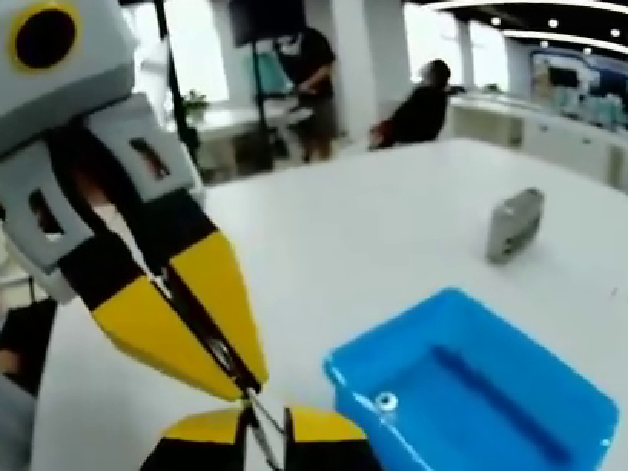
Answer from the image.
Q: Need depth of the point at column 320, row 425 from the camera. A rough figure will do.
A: From where the picture was taken, the point at column 320, row 425 is about 9 centimetres away.
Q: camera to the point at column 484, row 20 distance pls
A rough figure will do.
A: The depth of the point at column 484, row 20 is 432 centimetres.
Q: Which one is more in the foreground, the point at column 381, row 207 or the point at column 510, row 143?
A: From the camera's viewpoint, the closer of the point at column 381, row 207 and the point at column 510, row 143 is the point at column 381, row 207.
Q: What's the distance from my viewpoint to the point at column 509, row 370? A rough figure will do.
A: The z-distance from the camera to the point at column 509, row 370 is 18 centimetres.
